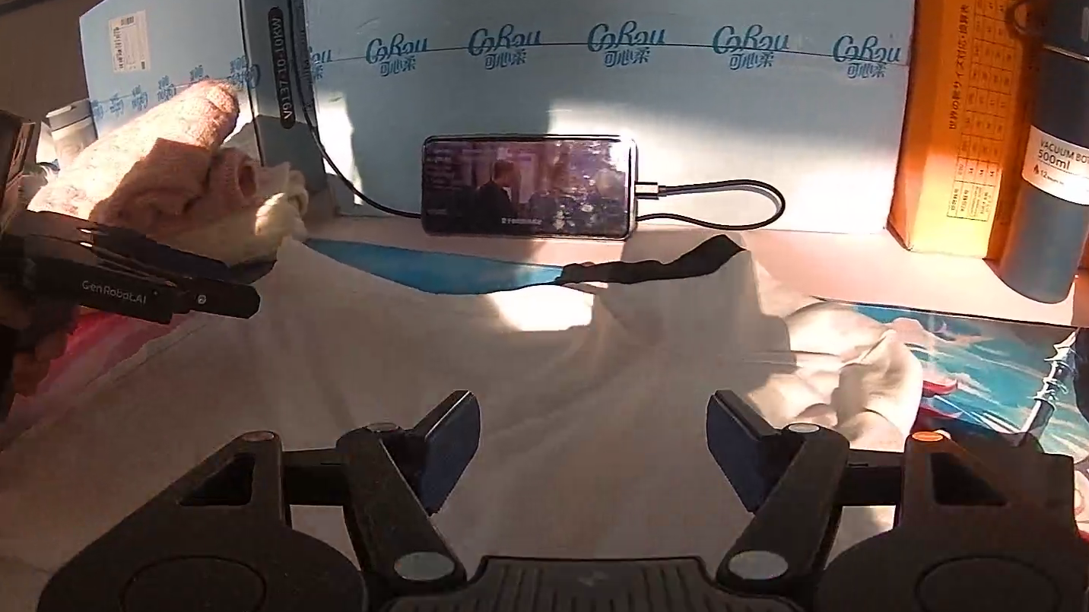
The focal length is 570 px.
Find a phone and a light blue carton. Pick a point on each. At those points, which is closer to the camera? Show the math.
Phone: at (492, 186), depth ≈ 42.1 cm
Light blue carton: at (712, 11), depth ≈ 36.0 cm
Compare the depths: 36.0 < 42.1
Answer: light blue carton
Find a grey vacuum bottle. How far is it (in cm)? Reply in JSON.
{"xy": [1062, 186], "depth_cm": 28.1}
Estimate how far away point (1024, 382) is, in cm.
24.1
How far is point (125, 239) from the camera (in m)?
0.259
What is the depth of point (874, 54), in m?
0.354
